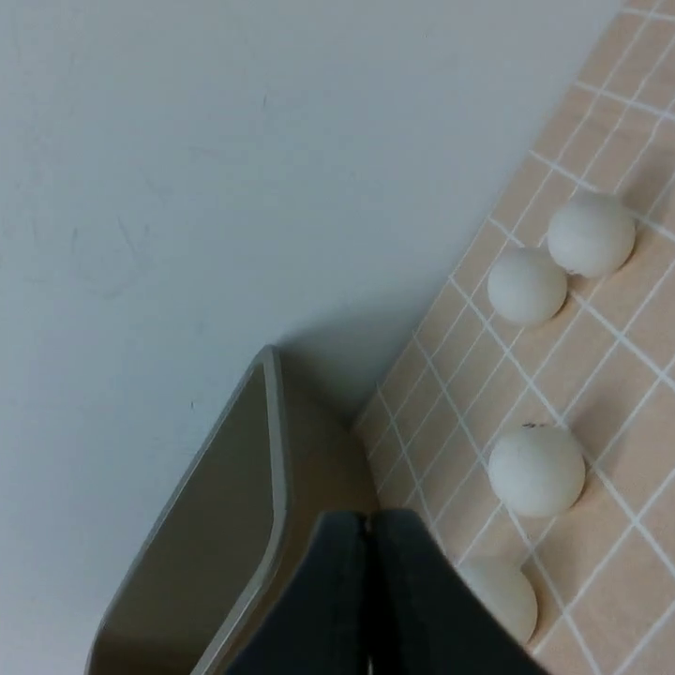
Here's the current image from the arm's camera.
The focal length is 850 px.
Question: Estimate the ball at [592, 226]'s real width, not how big it looks in the image. [cm] Roughly is fine. Digits only.
Answer: 4

Question: Range to the ball at [592, 226], in cm? Roughly is fine. Digits only.
Answer: 39

